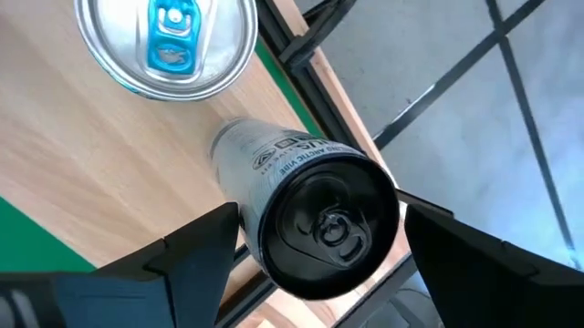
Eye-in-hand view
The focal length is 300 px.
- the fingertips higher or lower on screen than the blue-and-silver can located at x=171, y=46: lower
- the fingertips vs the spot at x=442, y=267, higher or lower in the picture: higher
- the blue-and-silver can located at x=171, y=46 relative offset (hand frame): left 77mm, up 61mm and forward 73mm
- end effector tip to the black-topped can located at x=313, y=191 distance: 16mm
